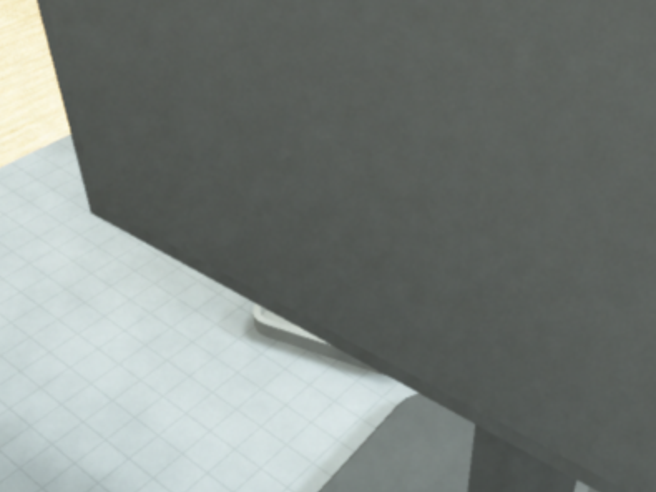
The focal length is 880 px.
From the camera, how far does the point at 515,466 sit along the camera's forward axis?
419mm

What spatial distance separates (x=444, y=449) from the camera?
0.525 metres

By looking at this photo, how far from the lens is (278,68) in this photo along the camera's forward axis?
1.189 ft

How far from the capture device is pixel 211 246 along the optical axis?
47.0 centimetres

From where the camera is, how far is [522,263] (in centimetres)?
33.1

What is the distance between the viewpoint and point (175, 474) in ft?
1.753

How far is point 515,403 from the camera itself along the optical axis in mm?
377

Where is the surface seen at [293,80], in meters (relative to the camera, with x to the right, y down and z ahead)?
(-0.014, -0.067, 0.360)

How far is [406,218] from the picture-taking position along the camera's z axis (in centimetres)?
36.0

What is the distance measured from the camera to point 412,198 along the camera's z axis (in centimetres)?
35.1

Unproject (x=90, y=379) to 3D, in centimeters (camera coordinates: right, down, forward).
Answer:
(-15.2, 8.7, 59.4)

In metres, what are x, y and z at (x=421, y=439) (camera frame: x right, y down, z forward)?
(0.057, 0.117, 0.532)
